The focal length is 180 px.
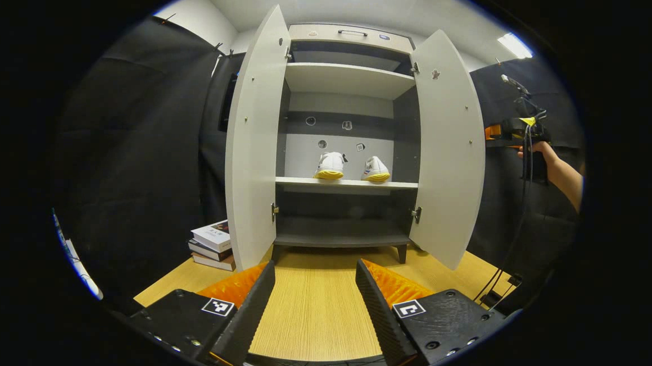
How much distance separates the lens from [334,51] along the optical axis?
522 millimetres

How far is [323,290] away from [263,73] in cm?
62.4

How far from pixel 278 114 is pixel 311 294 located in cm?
57.1

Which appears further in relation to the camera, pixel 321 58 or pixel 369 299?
pixel 321 58

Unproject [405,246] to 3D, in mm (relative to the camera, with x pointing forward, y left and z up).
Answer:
(533, -271, -242)

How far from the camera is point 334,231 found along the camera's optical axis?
57.9cm

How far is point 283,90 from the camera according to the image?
525mm

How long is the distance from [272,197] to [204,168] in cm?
62.5

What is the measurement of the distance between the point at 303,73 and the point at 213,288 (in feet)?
2.20

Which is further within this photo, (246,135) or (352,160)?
(352,160)

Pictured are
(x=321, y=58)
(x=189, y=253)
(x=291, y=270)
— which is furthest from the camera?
(x=189, y=253)

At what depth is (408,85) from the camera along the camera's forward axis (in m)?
0.50

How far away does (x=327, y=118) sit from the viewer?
2.288 ft

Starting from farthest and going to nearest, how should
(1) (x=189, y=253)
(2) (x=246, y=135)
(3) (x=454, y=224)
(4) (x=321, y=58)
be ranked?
(1) (x=189, y=253) > (4) (x=321, y=58) > (3) (x=454, y=224) > (2) (x=246, y=135)

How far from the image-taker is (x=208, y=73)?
2.254 ft

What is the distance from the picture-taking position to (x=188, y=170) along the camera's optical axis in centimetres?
69.4

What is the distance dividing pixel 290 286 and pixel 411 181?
52.9 centimetres

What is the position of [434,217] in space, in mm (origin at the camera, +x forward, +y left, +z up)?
(409, -291, -103)

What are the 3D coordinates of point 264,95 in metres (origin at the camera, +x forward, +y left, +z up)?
(0.332, 0.133, 0.217)

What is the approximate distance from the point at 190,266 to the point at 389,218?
0.80 metres

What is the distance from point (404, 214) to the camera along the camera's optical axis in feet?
1.90

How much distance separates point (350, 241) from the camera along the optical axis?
0.51 meters

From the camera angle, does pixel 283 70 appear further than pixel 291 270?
No
